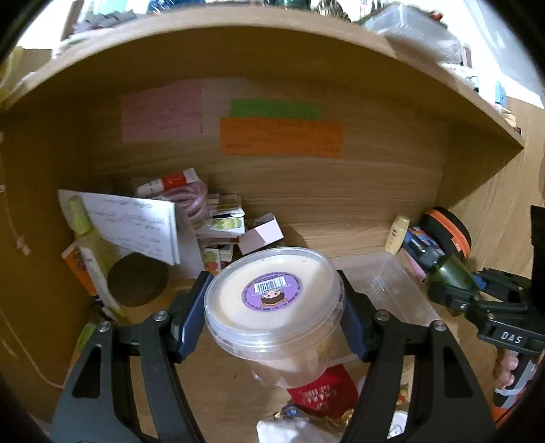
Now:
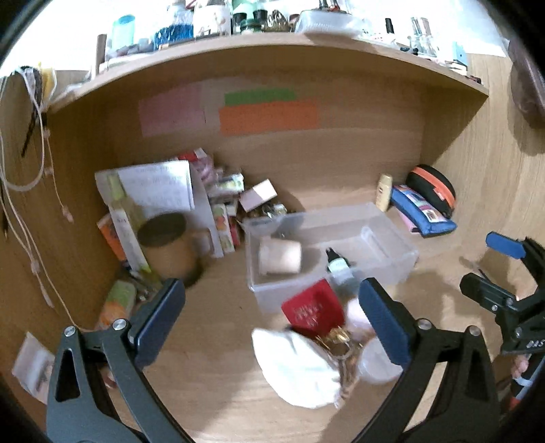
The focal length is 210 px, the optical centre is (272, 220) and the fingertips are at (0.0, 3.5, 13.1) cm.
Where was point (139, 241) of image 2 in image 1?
[109, 287]
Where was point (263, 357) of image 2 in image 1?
out of view
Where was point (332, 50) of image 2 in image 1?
[404, 71]
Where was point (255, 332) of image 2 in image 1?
[261, 425]
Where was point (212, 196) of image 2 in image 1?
[203, 238]
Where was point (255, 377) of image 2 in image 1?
out of view
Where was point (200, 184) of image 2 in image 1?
[188, 225]
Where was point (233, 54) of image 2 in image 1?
[267, 42]
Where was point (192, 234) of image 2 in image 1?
[176, 287]
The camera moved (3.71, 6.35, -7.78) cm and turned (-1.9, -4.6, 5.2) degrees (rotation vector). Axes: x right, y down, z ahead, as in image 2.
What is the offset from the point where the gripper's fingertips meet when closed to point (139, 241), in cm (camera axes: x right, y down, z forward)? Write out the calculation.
In image 1: (109, 287)
Lens distortion: too large to triangulate
Depth ≈ 28.0 cm
Right of the camera ≈ -20.9 cm
Down from the camera ≈ 3.3 cm
Offset = (right, down, depth) - fingertips = (-20.9, 3.3, 28.0) - (0.0, 3.5, 13.1) = (-20.9, -0.2, 14.9) cm
Between the fingers? no
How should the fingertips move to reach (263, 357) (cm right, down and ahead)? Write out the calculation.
In image 1: out of view, so can't triangulate
Depth ≈ 19.1 cm
Right of the camera ≈ -1.0 cm
Down from the camera ≈ 14.8 cm
Offset = (right, down, depth) - fingertips = (-1.0, 14.8, 19.1) - (0.0, 3.5, 13.1) = (-1.0, 11.3, 6.0) cm
Between the fingers? no
